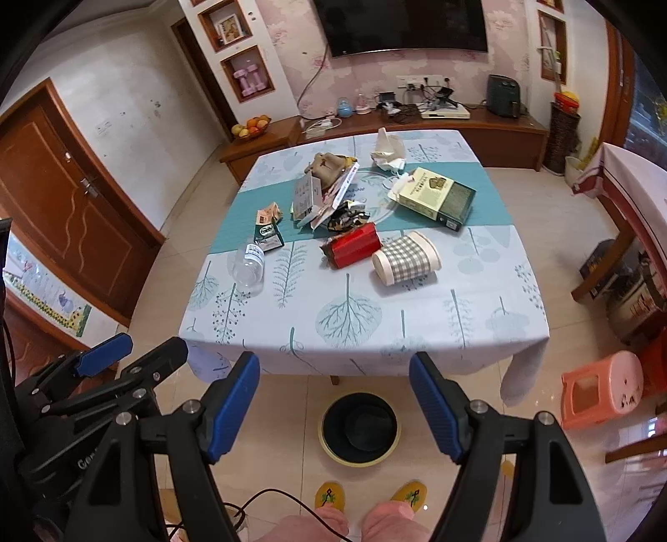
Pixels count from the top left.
[request] camera to the point at (364, 212) longer than camera to the point at (159, 245)? True or false?
[reply] False
[request] camera to the point at (487, 191) longer than camera to the point at (402, 422)? True or false?
[reply] False
[request] camera to the point at (438, 219) longer than camera to the point at (136, 261)? True or false?
[reply] False
[request] Check whether the distance from the camera to the point at (179, 349) exceeds 2 inches. True or false?
[reply] True
